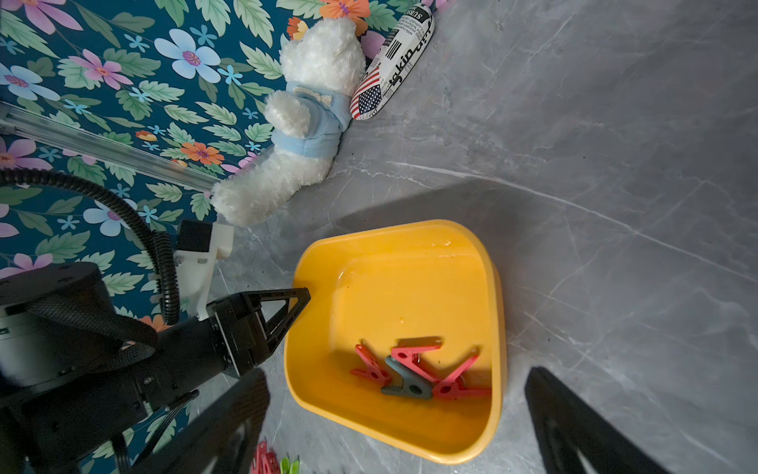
How much space is there between your fingertips and the red clothespin at [377, 374], in centimetres?
Answer: 21.5
How far does the white teddy bear at [306, 112] sit to either side of the jaws, in centimetres?
Answer: left 10.6
The white teddy bear at [306, 112] — depth, in centimetres?
Answer: 32.7
